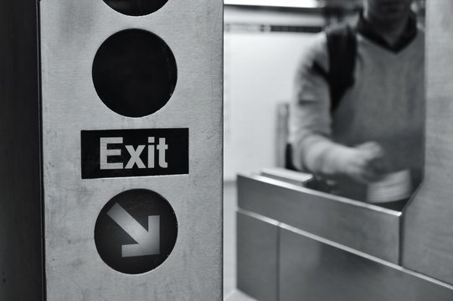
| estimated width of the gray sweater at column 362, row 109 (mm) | 442 |
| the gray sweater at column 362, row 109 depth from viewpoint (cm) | 237.5 |
